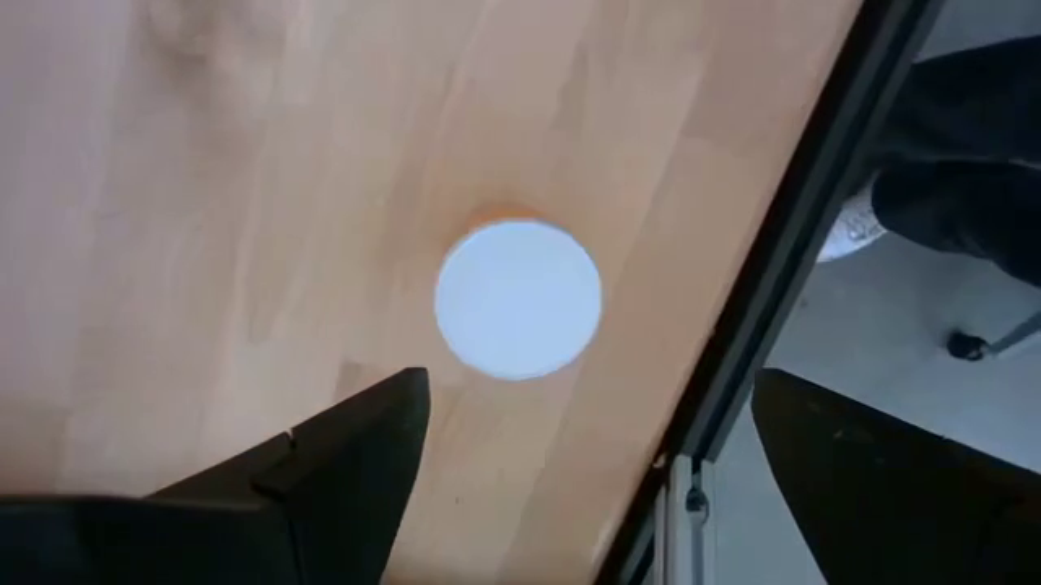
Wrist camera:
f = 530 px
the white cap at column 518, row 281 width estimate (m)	0.045
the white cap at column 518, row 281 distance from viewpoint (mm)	140
